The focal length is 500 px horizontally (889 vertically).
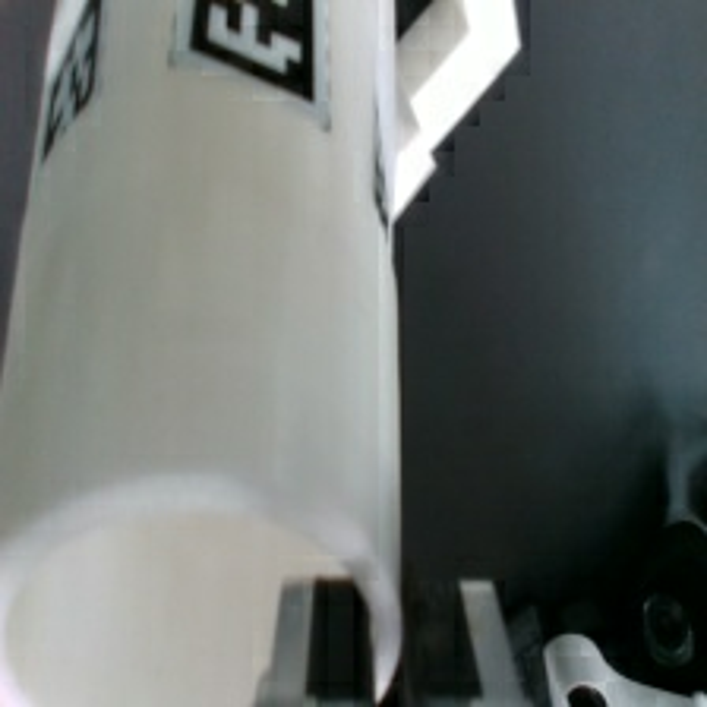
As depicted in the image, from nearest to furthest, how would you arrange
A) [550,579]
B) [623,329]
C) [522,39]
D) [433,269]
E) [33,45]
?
1. [33,45]
2. [522,39]
3. [433,269]
4. [623,329]
5. [550,579]

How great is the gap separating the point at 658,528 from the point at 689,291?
0.658 feet

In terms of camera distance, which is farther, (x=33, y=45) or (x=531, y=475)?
(x=531, y=475)

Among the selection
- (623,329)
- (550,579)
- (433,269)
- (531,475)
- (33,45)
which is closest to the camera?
(33,45)

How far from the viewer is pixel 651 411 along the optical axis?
0.44 meters

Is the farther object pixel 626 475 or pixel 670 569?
pixel 670 569

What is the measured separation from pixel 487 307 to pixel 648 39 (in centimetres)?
12.7

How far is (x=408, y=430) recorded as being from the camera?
36.4cm

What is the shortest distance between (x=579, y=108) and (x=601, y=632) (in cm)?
37.4

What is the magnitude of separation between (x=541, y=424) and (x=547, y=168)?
14.0 centimetres

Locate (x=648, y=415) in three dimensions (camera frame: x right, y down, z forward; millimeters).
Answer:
(254, 33, 439)

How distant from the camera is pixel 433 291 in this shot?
320mm

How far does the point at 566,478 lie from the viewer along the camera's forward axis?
1.454 feet

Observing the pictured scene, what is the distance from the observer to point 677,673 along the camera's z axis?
0.50 metres

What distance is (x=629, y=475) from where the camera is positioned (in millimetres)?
469

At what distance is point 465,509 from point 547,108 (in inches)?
8.04

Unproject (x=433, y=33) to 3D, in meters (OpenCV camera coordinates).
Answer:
(0.036, -0.084, 0.237)

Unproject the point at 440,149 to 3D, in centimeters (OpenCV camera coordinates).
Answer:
(4.6, -6.3, 28.1)

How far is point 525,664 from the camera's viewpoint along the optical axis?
1.713ft

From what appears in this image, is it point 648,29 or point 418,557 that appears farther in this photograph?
point 418,557

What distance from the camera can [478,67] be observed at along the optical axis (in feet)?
0.76

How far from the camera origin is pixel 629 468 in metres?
0.47

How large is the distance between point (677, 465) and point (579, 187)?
26.9 centimetres
